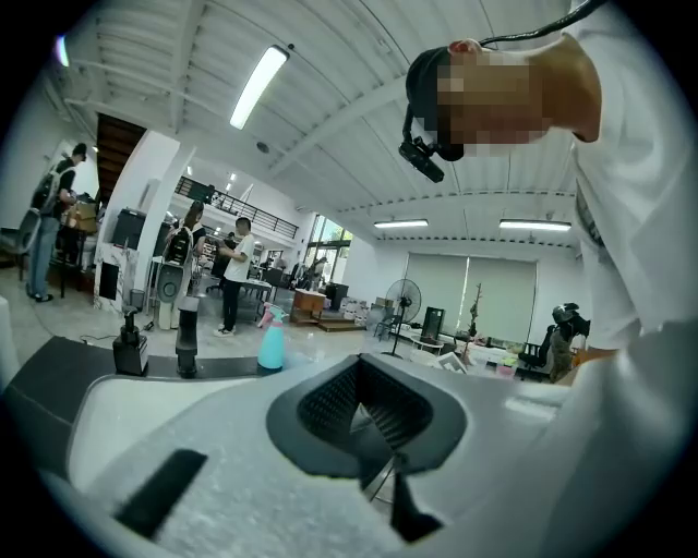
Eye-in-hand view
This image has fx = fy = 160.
the spot at (490, 286) z distance from camera	3.5 meters.
the spot at (478, 201) camera depth	2.1 meters.
the spot at (323, 327) z-depth	3.5 meters.
camera depth of the spot at (297, 242)	5.4 meters.
